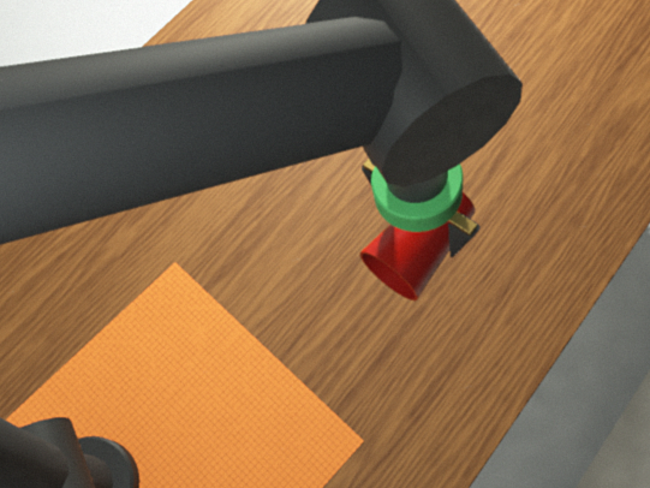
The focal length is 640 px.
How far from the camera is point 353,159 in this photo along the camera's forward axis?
1.065 meters

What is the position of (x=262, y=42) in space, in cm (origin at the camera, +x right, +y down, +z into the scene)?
(-3.2, -10.2, 32.5)

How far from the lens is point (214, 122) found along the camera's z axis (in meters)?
0.300

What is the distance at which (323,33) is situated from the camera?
0.346 meters

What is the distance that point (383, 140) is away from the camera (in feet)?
1.217

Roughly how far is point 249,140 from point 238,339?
66.8cm

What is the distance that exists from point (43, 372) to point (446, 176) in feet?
2.326

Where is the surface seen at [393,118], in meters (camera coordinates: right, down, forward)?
(0.039, -0.071, 0.363)

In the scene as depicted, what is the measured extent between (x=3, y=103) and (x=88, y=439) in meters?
0.715

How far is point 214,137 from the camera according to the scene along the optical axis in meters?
0.302

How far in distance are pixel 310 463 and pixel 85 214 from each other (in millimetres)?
672

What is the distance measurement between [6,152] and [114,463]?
0.701 m

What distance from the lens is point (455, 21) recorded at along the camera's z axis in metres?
0.374

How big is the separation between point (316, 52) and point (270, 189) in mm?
717

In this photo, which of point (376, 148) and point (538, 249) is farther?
point (538, 249)

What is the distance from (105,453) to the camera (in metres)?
0.852

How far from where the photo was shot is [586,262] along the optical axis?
3.224 feet

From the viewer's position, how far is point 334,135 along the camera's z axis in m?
0.350

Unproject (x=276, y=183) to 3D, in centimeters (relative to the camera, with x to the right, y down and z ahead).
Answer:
(-7.9, -10.0, 105.1)
